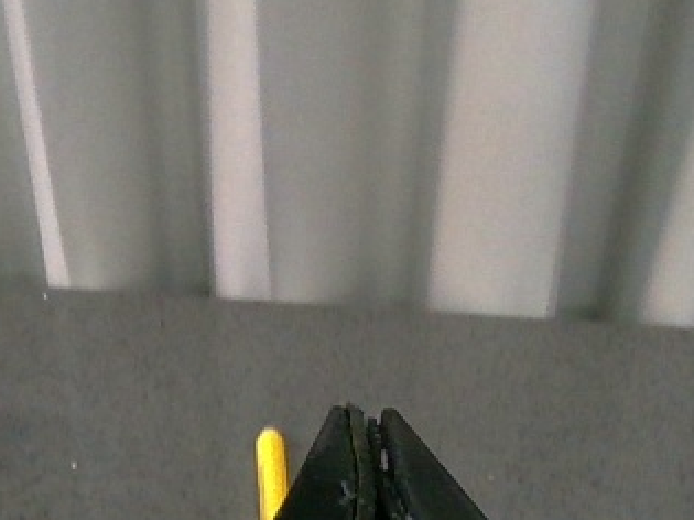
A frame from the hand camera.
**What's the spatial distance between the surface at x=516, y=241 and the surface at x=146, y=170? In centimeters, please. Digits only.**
27.1

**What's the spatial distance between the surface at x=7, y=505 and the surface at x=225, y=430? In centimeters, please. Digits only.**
13.1

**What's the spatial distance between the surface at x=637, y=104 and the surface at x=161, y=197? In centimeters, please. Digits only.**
34.7

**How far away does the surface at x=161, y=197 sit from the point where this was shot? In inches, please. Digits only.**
26.0

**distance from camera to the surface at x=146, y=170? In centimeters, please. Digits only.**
64.1

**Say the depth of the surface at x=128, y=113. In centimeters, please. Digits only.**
60.8

